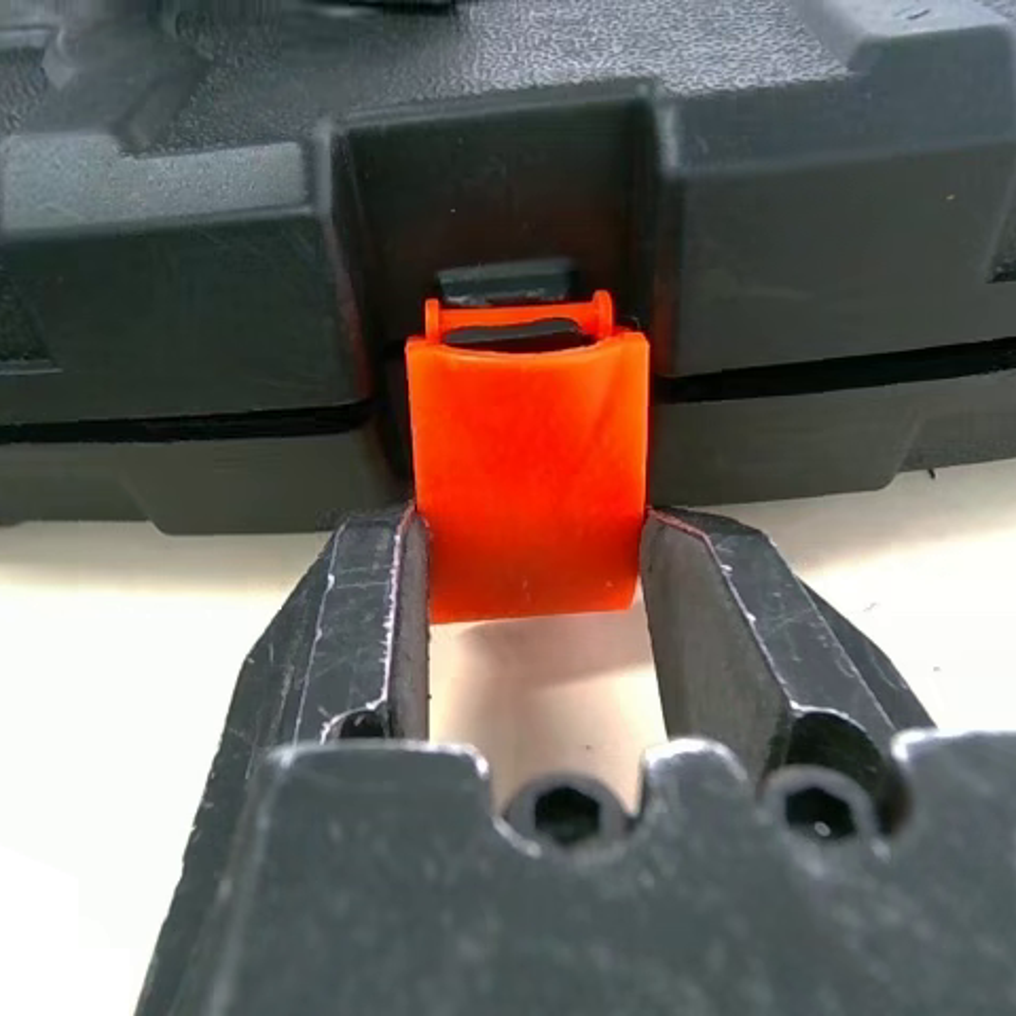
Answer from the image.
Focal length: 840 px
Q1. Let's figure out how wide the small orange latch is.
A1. Approximately 2.8 centimetres

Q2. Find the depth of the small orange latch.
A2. Approximately 9.8 centimetres

